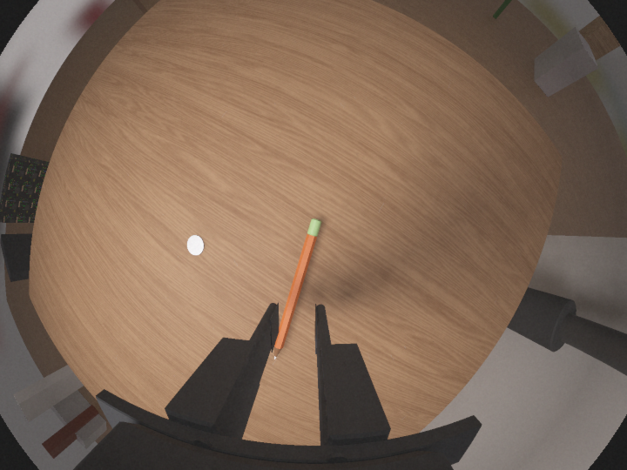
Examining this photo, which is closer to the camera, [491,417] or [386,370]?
[386,370]

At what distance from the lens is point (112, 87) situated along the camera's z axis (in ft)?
0.646

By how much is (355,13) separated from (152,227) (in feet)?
1.191

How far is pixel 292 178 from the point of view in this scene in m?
0.195

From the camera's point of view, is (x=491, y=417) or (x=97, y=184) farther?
(x=491, y=417)

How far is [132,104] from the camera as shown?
0.197m

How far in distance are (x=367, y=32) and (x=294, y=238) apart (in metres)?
0.262

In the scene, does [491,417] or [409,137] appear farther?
[491,417]

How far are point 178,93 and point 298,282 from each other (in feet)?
0.833

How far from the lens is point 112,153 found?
19.8 cm

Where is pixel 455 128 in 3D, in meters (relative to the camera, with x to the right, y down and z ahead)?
(0.154, -0.115, 0.190)

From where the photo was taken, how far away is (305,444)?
0.661 feet

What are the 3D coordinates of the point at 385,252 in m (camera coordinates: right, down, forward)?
(0.065, 0.016, 0.195)

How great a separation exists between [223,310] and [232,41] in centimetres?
31.4

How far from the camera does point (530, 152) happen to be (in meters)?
0.187

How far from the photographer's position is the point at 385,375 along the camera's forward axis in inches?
7.76

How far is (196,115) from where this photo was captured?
195 mm

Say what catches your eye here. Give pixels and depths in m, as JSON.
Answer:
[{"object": "coin", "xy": [195, 245], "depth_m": 0.196}, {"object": "pencil", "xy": [297, 284], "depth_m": 0.188}]
